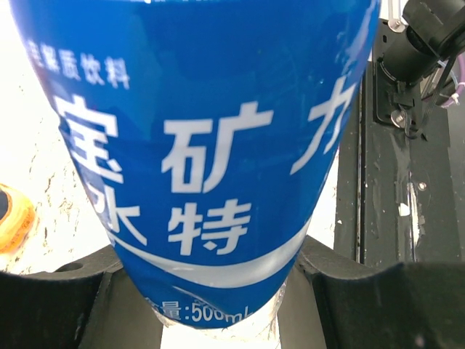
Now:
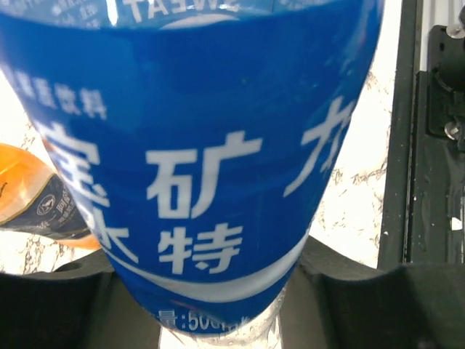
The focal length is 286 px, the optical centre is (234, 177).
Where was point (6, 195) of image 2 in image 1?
out of view
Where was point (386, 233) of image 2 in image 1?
[339, 221]
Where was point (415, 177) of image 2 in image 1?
[365, 164]
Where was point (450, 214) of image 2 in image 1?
[399, 200]
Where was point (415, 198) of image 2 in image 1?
[366, 185]
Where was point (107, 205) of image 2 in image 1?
moved
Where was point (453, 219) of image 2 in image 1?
[401, 205]
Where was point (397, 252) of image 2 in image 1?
[350, 241]
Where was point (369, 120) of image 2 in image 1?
hidden
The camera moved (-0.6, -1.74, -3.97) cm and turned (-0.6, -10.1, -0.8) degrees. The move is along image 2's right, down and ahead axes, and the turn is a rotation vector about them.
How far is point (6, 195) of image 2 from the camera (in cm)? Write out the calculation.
In image 1: out of view, so can't triangulate
Depth ≈ 18.9 cm
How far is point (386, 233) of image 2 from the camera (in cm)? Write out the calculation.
In image 1: (339, 221)
Lens distortion: small
Without the rotation = (339, 221) rotated by (0.6, 10.1, 0.8) degrees = (400, 224)
Disparity in x = 400 − 386 = 14 px
Pixels from centre = 400 − 234 = 166 px
Depth = (focal length × move right − pixels from centre × move ahead) ÷ disparity = (286 × (-0.6) − 166 × (-3.97)) ÷ 14 = (-171.6 − (-659.02)) ÷ 14 = 487.42 ÷ 14 = 34.8 cm
